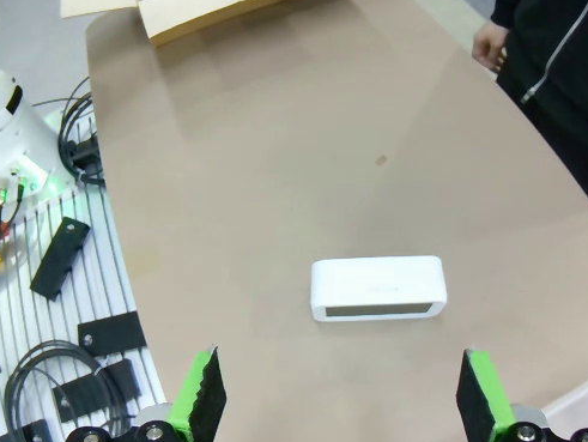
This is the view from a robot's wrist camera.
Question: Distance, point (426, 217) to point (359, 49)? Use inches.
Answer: 12.3

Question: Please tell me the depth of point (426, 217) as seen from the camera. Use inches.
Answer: 20.3

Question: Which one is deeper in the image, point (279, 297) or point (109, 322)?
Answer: point (109, 322)

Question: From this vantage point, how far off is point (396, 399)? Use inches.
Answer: 16.7

